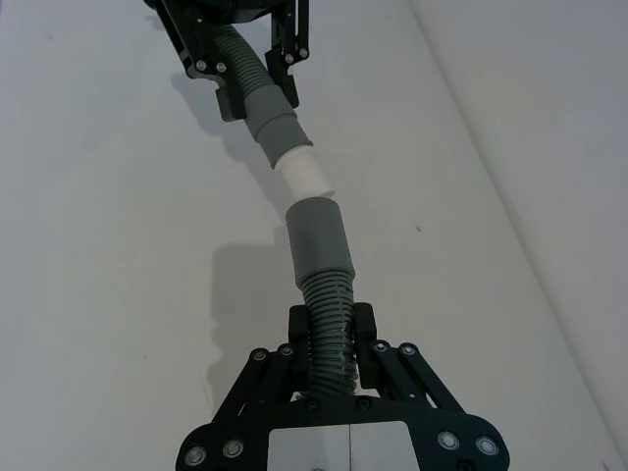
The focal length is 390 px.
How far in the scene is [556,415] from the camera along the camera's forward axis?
1.169 feet

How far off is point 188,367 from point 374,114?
11.63 inches

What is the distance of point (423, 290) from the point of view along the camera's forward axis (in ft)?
1.12

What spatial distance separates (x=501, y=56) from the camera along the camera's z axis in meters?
0.45

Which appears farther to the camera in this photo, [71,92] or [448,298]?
[448,298]

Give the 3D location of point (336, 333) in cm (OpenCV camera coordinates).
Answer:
(0.8, 4.0, 15.7)

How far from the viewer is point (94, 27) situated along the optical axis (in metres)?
0.31

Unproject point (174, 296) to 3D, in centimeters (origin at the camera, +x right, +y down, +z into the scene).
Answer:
(-9.5, 4.1, 25.7)

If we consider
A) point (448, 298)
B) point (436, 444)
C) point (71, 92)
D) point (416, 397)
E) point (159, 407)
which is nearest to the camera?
point (436, 444)

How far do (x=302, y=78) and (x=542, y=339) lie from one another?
13.86 inches

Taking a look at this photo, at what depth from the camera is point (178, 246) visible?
0.27 metres

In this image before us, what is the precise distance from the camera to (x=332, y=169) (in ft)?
1.14

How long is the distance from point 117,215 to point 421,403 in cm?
23.3

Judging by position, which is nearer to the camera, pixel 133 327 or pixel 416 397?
pixel 416 397

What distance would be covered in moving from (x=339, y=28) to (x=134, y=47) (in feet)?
0.72

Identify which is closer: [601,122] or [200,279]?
[200,279]

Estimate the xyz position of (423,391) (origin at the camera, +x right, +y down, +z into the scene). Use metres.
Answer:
(0.036, 0.053, 0.130)

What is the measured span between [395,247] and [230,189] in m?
0.15

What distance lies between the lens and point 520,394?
1.136 ft

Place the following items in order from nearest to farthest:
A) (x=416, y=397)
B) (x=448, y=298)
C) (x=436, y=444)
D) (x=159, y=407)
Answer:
(x=436, y=444), (x=416, y=397), (x=159, y=407), (x=448, y=298)

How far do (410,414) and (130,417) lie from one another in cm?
18.7

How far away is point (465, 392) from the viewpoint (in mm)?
321

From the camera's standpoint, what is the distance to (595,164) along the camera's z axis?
0.39 m
